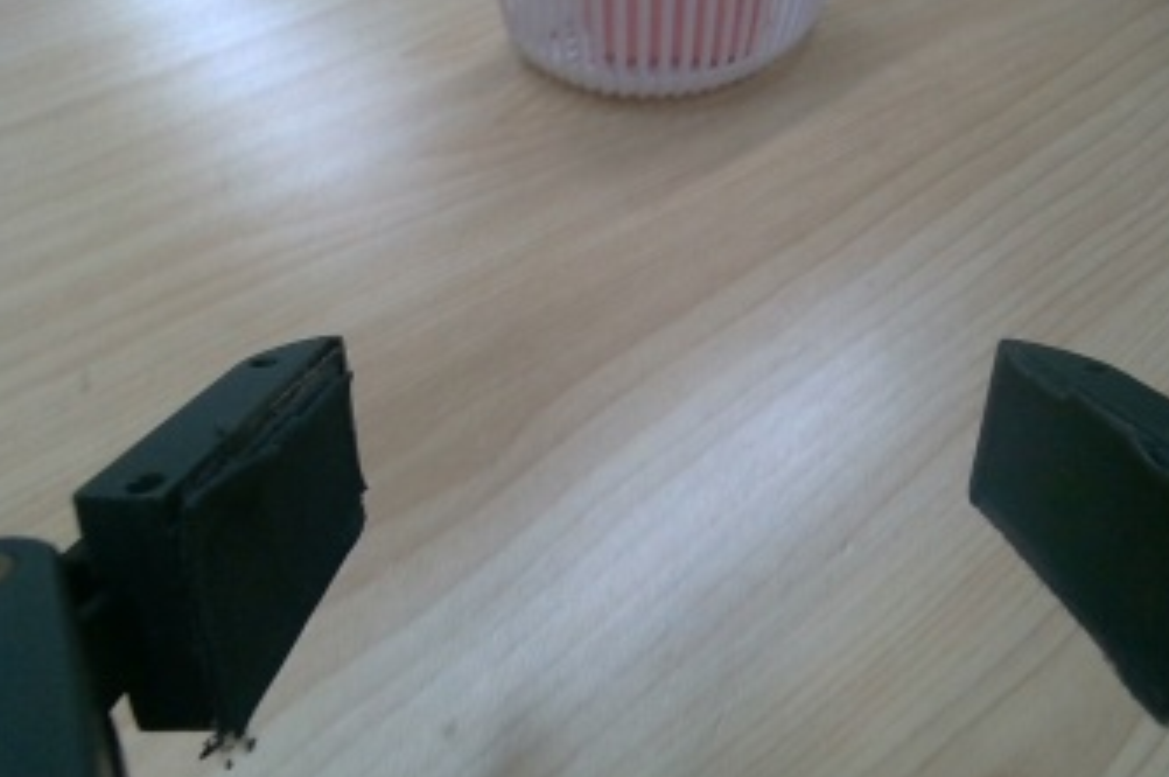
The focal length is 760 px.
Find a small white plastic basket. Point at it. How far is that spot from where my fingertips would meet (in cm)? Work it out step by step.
Where the fingertips would meet: at (687, 402), depth ≈ 11.2 cm
Small white plastic basket: at (631, 29), depth ≈ 24.2 cm
Forward = object depth - fingertip depth = 24.2 - 11.2 = 13.0 cm
Right of the fingertips ≈ -0.6 cm
Down from the fingertips ≈ -11.7 cm
Straight-line distance = √(forward² + right² + down²) = √(13.0² + (-0.6)² + (-11.7)²) = 17.5 cm
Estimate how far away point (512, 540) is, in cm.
17.9
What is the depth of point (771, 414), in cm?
19.9
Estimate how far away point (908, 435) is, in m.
0.20
